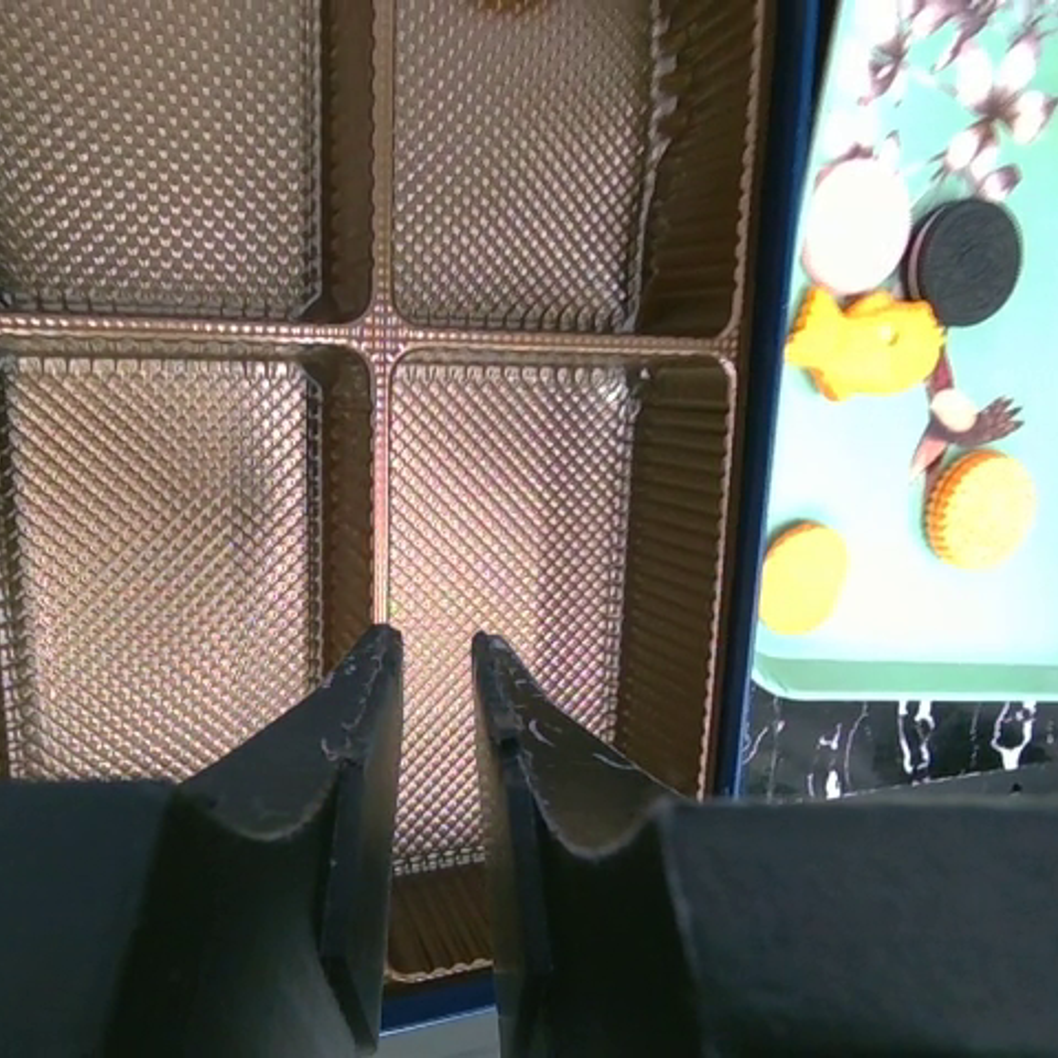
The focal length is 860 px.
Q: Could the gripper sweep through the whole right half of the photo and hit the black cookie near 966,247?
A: yes
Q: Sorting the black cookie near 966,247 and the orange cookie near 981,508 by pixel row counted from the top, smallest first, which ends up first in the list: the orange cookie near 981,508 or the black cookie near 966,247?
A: the black cookie
